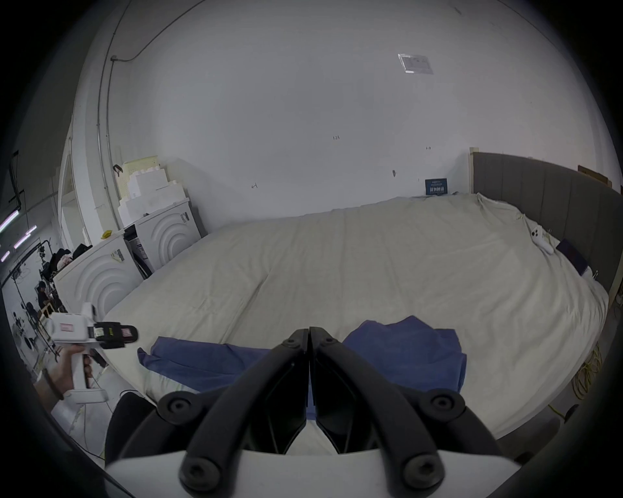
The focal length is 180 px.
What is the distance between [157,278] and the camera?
2.460 ft

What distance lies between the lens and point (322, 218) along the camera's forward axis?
40.37 inches

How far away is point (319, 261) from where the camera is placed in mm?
598

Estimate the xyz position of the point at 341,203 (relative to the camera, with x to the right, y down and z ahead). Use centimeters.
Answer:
(20.2, -31.6, 123.2)

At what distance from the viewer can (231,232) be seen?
1158 mm

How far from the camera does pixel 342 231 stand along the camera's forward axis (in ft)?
2.576

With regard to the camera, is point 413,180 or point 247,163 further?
point 247,163

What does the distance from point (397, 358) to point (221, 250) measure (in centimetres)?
91.6

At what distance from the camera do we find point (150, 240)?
0.914m

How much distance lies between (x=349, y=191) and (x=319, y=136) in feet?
1.375

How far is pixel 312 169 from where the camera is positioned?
1162mm

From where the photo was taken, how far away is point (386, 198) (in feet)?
3.811

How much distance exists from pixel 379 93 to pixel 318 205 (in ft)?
2.925

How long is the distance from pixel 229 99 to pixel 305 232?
3.889 ft

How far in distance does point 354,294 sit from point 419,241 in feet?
1.090

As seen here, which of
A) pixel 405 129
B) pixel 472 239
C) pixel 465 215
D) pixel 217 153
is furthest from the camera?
pixel 217 153

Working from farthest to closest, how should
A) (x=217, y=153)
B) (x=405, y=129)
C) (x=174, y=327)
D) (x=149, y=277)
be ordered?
(x=217, y=153) > (x=405, y=129) > (x=149, y=277) > (x=174, y=327)

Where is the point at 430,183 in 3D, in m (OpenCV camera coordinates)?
(0.817, -0.452, 1.047)

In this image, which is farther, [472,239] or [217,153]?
[217,153]

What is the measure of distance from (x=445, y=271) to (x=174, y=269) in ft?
3.787

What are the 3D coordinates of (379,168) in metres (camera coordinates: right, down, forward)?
(0.444, -0.528, 1.082)

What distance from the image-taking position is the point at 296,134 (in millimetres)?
1065
